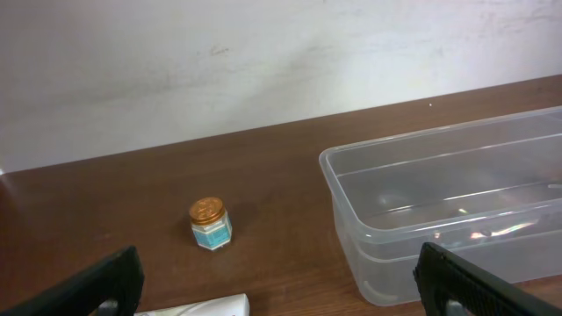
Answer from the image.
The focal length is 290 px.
Question: Moving forward 40cm along where it's aimed, does the hand stay short of the jar?
Answer: No.

Question: Sideways adjustment for the container at x=453, y=185 in centimeters? Roughly is fine.
Answer: Right 21cm.

Question: lateral delta fingertips to the jar
Answer in centimeters. Roughly is fine.
Answer: Left 8cm.

Question: i need the depth for the container at x=453, y=185
Answer in centimeters. Roughly is fine.
Answer: About 34cm.

